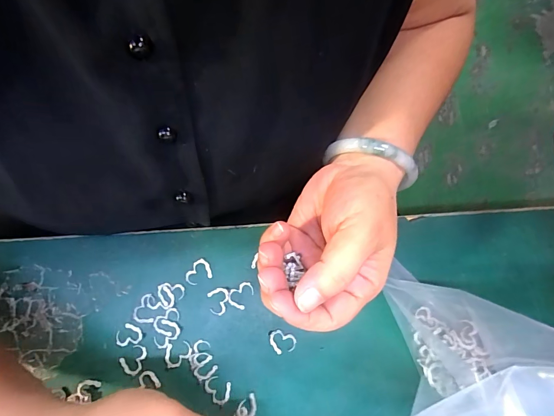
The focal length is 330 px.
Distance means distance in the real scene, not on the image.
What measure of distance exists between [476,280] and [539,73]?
3.904 feet

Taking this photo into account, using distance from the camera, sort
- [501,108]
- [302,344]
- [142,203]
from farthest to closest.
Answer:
[501,108]
[302,344]
[142,203]

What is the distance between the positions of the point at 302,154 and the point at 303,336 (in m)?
0.127

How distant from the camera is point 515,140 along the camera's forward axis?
3.440ft

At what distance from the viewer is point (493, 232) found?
24.7 cm

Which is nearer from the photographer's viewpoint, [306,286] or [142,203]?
[306,286]

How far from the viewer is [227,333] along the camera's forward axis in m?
0.235

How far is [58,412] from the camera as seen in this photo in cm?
15.8

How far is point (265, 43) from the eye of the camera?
168mm

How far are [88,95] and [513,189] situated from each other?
117.3 centimetres

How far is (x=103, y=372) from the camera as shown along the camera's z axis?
230mm

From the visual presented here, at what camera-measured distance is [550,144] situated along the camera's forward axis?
103.2cm

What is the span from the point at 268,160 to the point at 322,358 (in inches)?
5.61

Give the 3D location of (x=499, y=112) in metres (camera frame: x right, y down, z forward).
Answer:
(0.712, -0.307, 1.082)

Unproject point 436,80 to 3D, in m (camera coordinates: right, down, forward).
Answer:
(0.127, -0.102, 0.269)

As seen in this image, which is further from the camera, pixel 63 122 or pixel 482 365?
pixel 482 365

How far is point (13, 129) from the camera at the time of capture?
0.536ft

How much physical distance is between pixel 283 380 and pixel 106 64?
0.714 ft

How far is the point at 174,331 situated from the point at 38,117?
0.157 m

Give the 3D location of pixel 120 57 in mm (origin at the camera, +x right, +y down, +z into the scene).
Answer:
(-72, -69, 152)

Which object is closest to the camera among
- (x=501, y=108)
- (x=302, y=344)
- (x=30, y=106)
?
(x=30, y=106)

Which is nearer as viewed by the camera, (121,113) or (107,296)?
(121,113)

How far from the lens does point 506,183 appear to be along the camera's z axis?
1025mm
